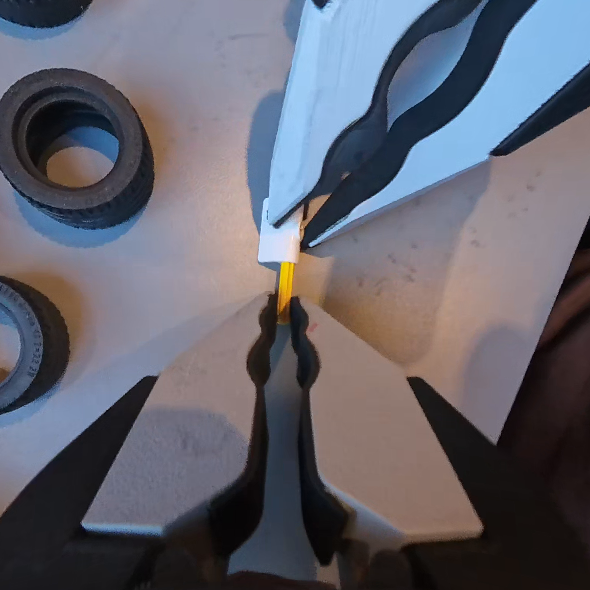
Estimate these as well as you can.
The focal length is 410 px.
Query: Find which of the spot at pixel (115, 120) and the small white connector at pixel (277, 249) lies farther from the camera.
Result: the small white connector at pixel (277, 249)
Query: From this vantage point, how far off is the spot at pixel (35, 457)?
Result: about 5.2 inches
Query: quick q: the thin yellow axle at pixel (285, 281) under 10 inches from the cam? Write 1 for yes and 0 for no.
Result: 1
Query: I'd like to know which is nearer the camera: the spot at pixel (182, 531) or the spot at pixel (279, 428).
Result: the spot at pixel (182, 531)
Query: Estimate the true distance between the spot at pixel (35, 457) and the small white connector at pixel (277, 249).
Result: about 4.3 inches
